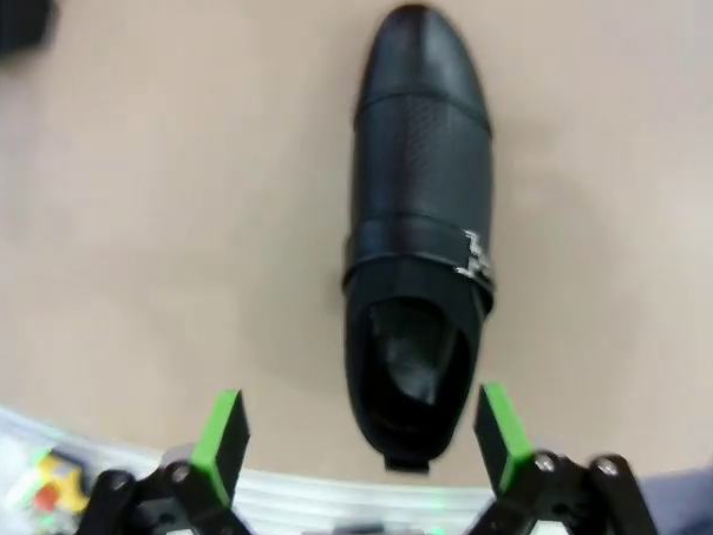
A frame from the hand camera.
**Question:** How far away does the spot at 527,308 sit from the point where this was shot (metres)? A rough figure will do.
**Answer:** Roughly 0.28 m from the viewpoint.

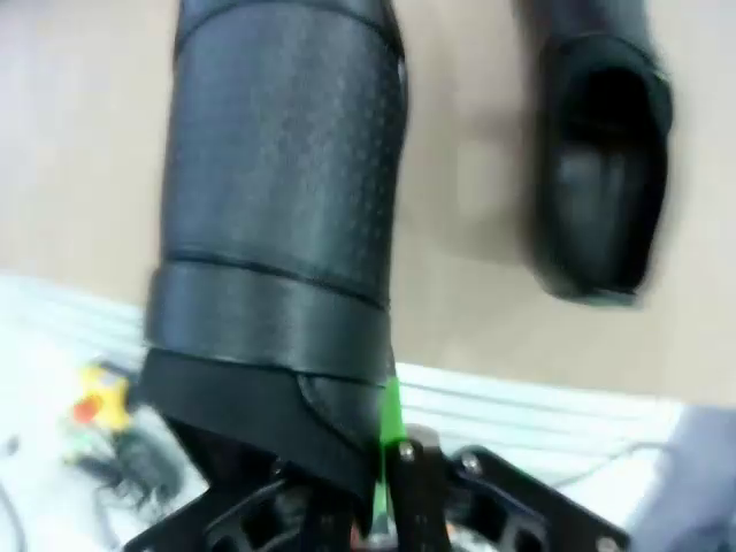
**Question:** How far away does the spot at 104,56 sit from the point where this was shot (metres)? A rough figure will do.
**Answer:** Roughly 0.26 m from the viewpoint.

